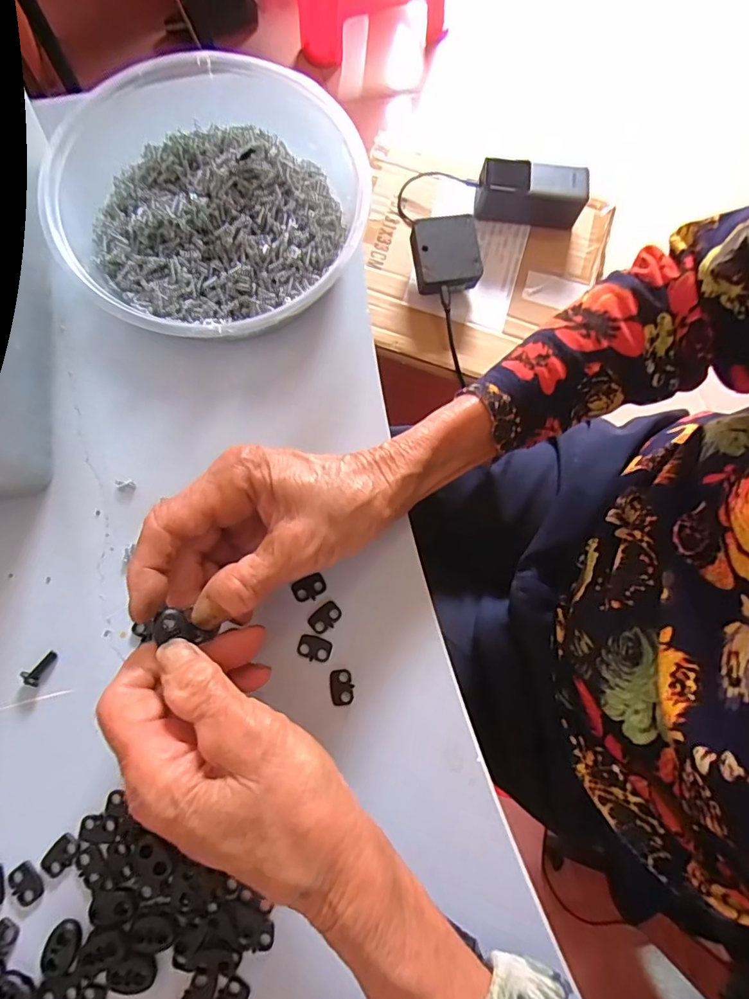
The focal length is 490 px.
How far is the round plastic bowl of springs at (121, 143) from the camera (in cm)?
31.4
